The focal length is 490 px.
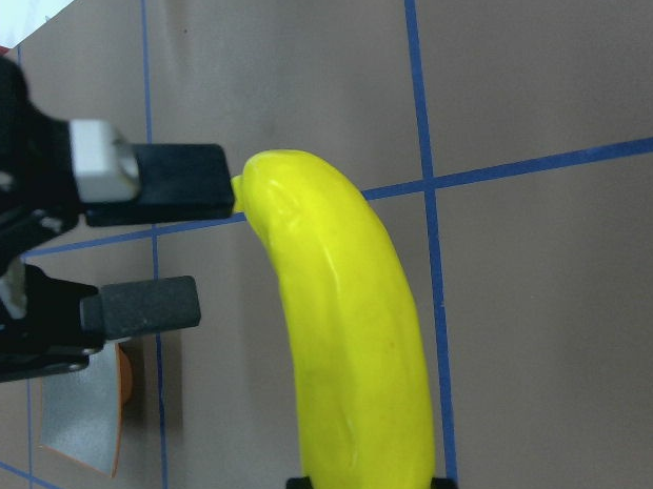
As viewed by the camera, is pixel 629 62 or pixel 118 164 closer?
pixel 118 164

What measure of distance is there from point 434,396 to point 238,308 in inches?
9.69

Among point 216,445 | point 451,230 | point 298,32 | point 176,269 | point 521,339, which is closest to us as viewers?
point 521,339

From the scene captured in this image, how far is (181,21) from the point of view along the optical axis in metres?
0.62

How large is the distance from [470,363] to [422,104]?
22.4 centimetres

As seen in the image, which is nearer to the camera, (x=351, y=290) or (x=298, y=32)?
(x=351, y=290)

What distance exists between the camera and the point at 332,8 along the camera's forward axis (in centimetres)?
48.2

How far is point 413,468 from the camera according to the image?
0.435 feet

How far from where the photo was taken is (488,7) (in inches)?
15.33

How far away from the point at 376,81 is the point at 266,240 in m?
0.34

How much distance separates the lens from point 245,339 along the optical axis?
551mm

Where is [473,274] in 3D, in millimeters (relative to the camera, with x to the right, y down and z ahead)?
(120, 25, 397)

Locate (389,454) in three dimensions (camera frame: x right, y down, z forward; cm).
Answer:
(1.7, 5.6, 13.0)

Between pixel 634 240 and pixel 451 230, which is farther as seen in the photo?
pixel 451 230

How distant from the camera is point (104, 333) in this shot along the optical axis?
22.3 cm

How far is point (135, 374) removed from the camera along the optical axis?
0.68 meters

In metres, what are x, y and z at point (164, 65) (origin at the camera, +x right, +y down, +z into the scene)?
(-0.215, -0.238, 0.644)

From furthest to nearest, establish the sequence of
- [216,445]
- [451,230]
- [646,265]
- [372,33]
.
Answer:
[216,445]
[372,33]
[451,230]
[646,265]

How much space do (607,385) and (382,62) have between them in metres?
0.32

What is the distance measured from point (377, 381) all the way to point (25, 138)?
0.11m

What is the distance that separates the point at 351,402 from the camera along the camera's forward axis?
13.2cm

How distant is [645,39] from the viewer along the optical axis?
1.070 ft

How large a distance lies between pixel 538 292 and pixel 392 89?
0.22m
